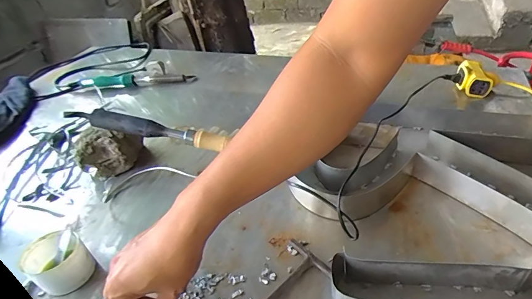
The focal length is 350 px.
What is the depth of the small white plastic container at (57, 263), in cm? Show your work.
Edges: (29, 280), (82, 241)
Physical size across the line of sight ~ 8.6 cm
Size in the image = sqrt((82 - 29)**2 + (280 - 241)**2) = 66 px
Distance from the camera = focal length * physical size / size in the image = 350 * 8.6 / 66 = 45.6 cm
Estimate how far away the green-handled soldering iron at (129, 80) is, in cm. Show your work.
Edges: (76, 83), (196, 76)
Physical size across the line of sight ~ 29.7 cm
Size in the image = sqrt((196 - 76)**2 + (83 - 76)**2) = 120 px
Distance from the camera = focal length * physical size / size in the image = 350 * 29.7 / 120 = 86.6 cm
